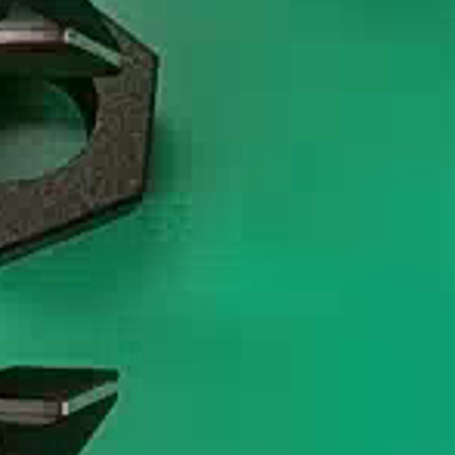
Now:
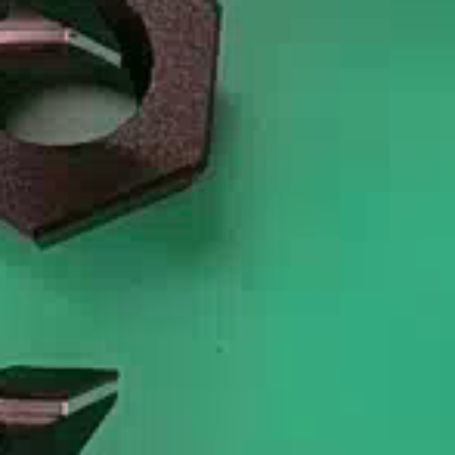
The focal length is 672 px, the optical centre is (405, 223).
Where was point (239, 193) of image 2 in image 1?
[178, 216]
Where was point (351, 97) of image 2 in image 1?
[281, 130]
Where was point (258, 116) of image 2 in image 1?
[195, 147]
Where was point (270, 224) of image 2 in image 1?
[206, 244]
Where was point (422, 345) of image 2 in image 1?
[344, 351]
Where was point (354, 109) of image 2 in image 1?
[283, 141]
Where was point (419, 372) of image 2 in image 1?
[340, 376]
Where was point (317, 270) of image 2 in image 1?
[248, 285]
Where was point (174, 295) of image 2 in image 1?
[117, 307]
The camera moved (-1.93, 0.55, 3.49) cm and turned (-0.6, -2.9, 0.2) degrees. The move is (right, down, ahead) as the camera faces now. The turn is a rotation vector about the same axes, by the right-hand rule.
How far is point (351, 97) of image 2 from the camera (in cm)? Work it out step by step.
Match in image 1: (281, 130)
Lens distortion: small
With the camera's turn undone = (281, 130) rotated by (0.6, 2.9, -0.2) degrees = (315, 124)
Shift in x = 315 - 351 = -36 px
Pixels from centre = 315 - 405 = -90 px
Depth = (focal length · move right - pixels from centre · move ahead) / shift = (672 · (-1.93) - (-90) · 3.49) / (-36) = (-1296.96 - (-314.1)) / (-36) = -982.86 / (-36) = 27.3 cm
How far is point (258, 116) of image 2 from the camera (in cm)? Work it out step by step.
Match in image 1: (195, 147)
Lens distortion: small
With the camera's turn undone = (195, 147) rotated by (0.6, 2.9, -0.2) degrees = (231, 142)
Shift in x = 231 - 258 = -27 px
Pixels from centre = 231 - 405 = -174 px
Depth = (focal length · move right - pixels from centre · move ahead) / shift = (672 · (-1.93) - (-174) · 3.49) / (-27) = (-1296.96 - (-607.26)) / (-27) = -689.7 / (-27) = 25.5 cm
